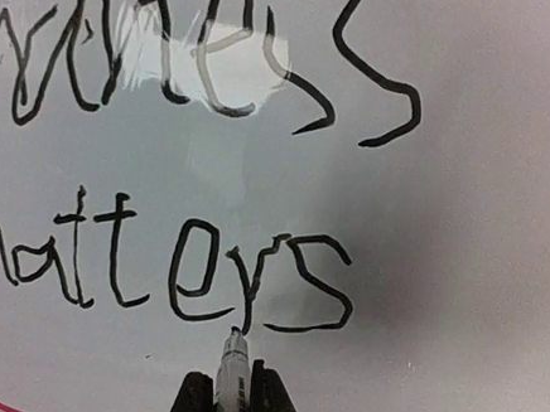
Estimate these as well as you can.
Input: What distance is point column 260, row 45 from the camera at in inches? Just the number.
Output: 5.1
Input: At what distance from the camera does point column 259, row 71 appear in inches? Just the number.
Output: 5.3
Input: Tell me how far into the scene point column 157, row 34 sits, measured from the camera. Use inches. Just the number.
Output: 5.2
Input: the camera and point column 25, row 164 less than 9 inches apart? (yes/no)
Output: yes
Input: how far is it point column 458, row 367 to point column 25, row 164
Use inches. Just the number.
Output: 7.9
